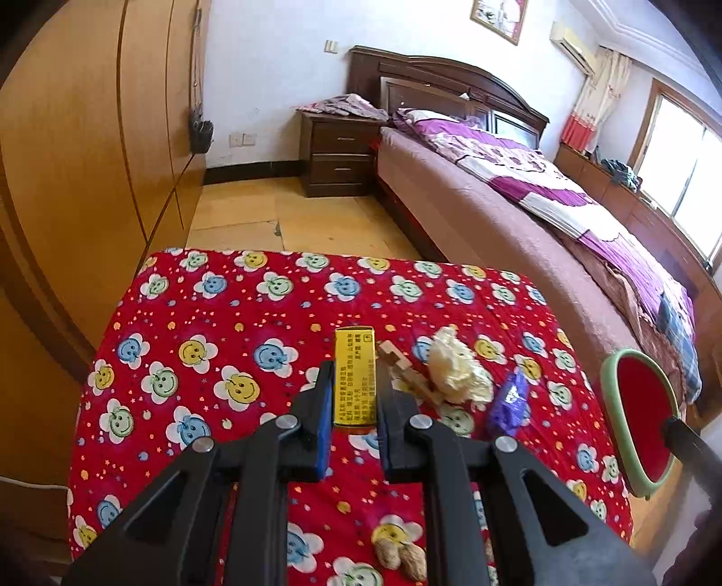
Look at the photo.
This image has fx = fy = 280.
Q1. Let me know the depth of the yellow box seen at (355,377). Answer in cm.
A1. Somewhere near 10.3 centimeters.

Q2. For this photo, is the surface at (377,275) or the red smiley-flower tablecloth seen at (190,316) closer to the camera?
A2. That would be the red smiley-flower tablecloth seen at (190,316).

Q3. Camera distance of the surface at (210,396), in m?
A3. 0.193 meters.

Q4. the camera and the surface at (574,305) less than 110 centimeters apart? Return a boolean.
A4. true

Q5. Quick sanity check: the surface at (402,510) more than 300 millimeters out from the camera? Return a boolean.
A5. false

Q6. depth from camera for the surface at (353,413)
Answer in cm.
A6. Looks like 9.6 centimeters.

